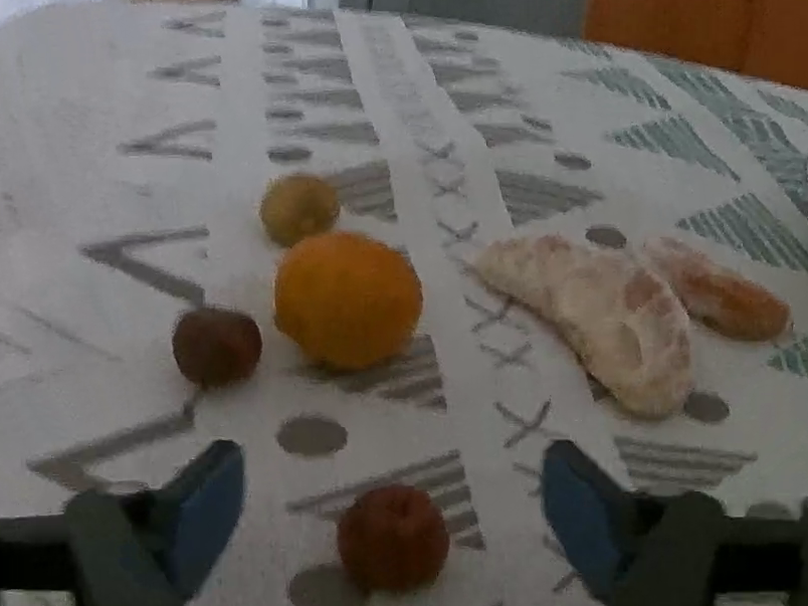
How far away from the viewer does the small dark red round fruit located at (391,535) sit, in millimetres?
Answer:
158 millimetres
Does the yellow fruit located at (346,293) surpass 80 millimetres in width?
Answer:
no
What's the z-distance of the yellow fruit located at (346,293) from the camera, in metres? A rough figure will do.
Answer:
0.20 metres
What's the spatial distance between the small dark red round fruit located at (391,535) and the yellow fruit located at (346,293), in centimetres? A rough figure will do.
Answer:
7 centimetres
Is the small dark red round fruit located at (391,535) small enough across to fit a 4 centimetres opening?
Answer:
yes
